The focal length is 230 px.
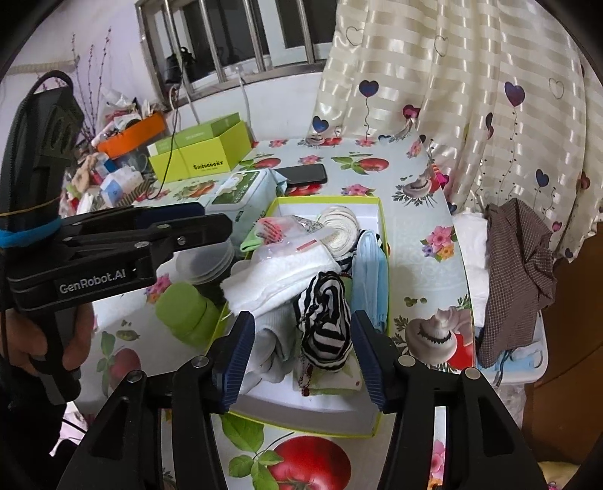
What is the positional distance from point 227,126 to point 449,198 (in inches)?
23.94

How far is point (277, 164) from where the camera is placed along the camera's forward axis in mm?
504

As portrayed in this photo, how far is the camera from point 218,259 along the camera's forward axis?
0.230 meters

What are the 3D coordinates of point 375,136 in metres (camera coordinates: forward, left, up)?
(0.521, -0.193, 0.310)

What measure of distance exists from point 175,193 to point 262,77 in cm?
39.1

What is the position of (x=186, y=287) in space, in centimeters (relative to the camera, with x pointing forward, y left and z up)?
(20.6, 11.2, -3.1)

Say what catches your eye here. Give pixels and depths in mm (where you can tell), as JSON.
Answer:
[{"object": "brown checked cloth", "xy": [516, 271]}, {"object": "white towel", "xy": [279, 277], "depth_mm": 190}, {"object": "green cup", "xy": [185, 311], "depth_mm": 187}, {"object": "green-rimmed white box", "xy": [371, 205], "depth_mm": 307}, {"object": "black-and-white striped cloth", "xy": [326, 320], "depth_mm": 160}]

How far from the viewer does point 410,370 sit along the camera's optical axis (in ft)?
0.224

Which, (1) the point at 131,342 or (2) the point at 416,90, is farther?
(2) the point at 416,90

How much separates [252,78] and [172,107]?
0.315 m

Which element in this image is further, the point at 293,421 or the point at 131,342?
the point at 131,342

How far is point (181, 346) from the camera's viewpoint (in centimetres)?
22.7

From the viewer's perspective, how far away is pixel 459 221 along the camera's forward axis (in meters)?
0.461

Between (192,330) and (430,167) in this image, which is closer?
(192,330)

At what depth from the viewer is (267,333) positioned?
172 mm

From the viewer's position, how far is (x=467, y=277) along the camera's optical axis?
15.49 inches

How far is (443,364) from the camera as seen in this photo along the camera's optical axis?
168 mm

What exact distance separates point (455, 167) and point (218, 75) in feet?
2.342
